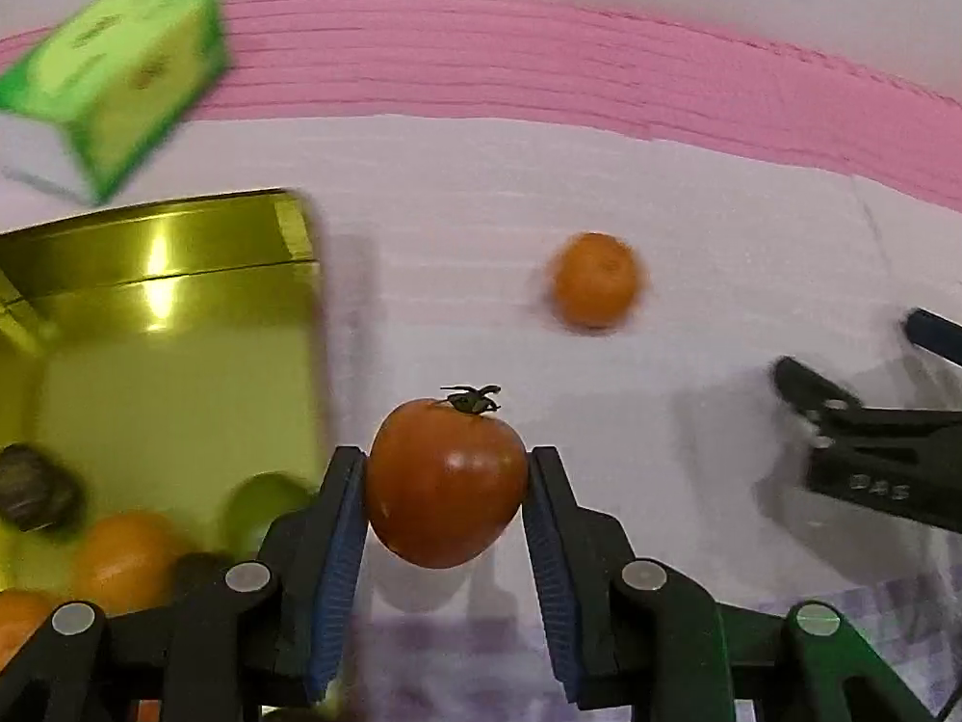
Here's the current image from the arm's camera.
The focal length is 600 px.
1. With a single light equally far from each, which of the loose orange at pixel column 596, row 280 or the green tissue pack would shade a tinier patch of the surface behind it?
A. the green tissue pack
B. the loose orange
B.
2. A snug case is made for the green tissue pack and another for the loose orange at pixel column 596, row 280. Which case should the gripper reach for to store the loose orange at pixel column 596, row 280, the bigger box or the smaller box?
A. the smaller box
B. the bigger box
A.
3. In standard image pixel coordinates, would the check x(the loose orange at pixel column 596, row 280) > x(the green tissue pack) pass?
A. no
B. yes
B.
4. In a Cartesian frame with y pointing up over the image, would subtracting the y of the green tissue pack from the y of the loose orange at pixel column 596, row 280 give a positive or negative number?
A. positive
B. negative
B.
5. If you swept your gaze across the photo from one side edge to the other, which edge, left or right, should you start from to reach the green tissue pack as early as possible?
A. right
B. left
B.
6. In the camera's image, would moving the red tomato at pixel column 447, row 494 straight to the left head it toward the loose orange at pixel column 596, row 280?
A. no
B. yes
A.
